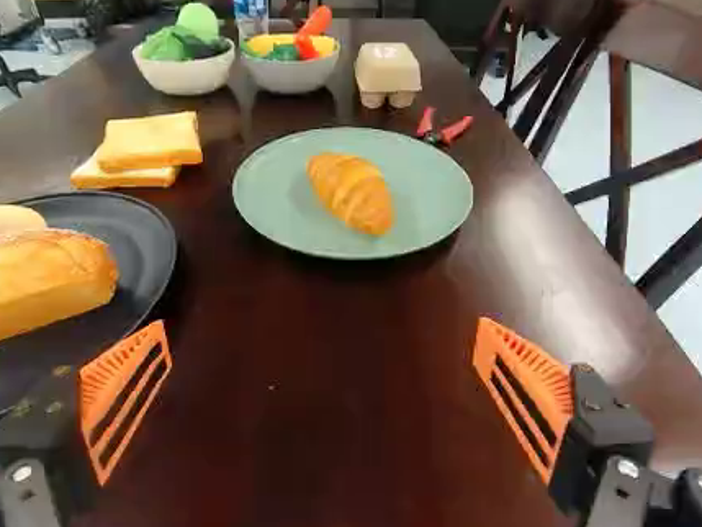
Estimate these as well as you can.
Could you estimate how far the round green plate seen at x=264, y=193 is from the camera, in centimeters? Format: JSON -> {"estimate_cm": 42.9}
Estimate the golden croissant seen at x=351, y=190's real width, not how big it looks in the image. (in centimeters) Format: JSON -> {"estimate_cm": 6.4}
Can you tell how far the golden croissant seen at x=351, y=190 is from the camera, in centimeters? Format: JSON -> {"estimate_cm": 38.1}
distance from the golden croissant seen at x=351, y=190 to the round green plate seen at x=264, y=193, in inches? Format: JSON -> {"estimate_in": 4.1}
